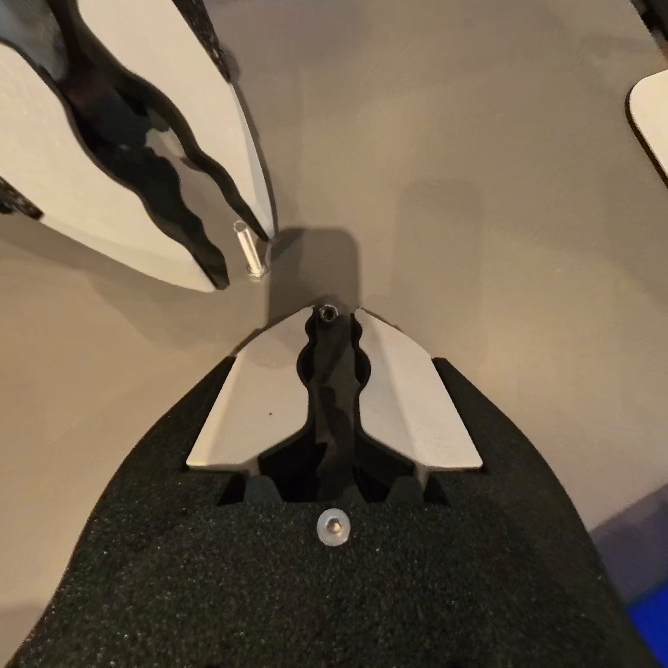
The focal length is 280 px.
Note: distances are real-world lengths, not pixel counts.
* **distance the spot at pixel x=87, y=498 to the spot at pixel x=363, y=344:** 5 inches
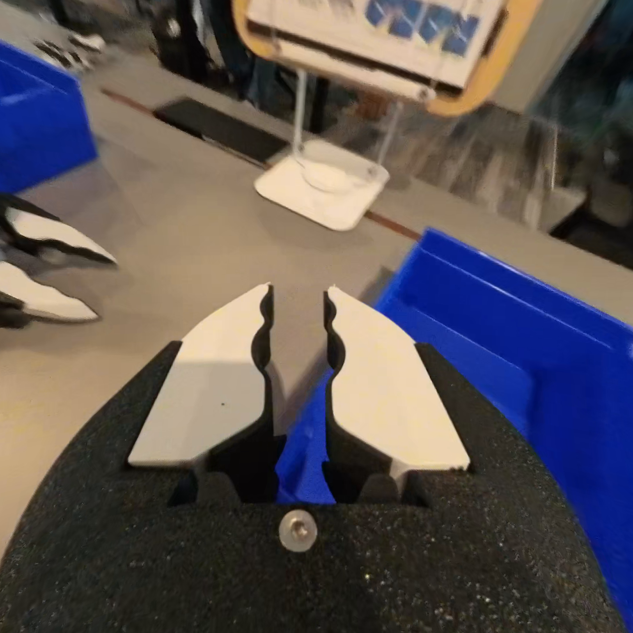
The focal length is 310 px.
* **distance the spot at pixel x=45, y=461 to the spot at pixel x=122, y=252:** 9 inches
